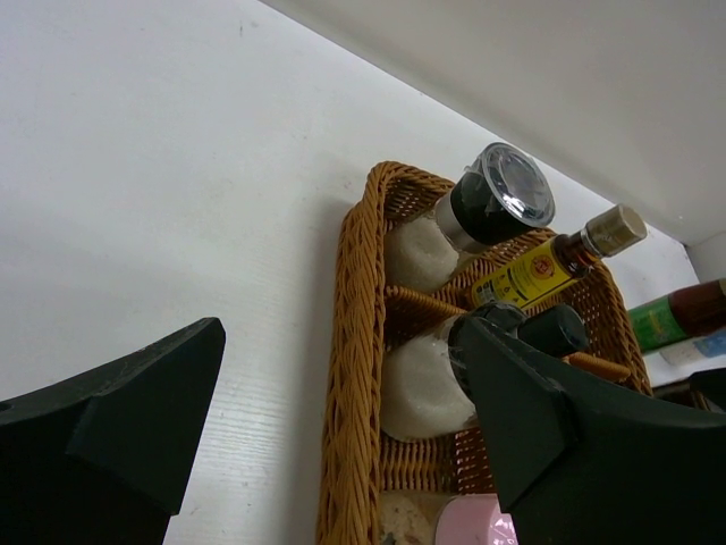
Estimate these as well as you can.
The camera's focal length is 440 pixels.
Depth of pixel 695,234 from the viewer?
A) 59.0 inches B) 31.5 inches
B
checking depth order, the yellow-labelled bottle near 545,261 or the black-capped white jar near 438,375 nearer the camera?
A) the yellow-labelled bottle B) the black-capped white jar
B
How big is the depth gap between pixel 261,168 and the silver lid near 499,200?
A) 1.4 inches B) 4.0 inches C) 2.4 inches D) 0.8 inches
B
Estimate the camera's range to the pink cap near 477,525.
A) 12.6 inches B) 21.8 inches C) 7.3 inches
C
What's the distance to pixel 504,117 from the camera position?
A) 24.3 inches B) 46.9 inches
A
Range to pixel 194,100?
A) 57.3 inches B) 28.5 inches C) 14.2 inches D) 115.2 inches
C
